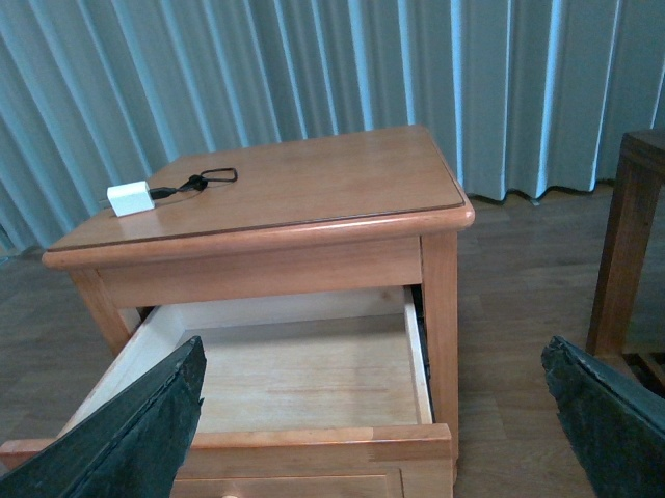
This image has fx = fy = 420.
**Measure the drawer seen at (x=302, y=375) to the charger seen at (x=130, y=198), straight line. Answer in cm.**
31.3

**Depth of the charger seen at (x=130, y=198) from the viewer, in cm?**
52.5

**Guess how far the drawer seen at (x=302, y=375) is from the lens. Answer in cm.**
51.3

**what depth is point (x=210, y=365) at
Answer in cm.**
55.3

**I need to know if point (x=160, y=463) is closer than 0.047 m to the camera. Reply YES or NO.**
NO.

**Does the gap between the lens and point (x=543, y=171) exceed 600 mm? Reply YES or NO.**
YES.

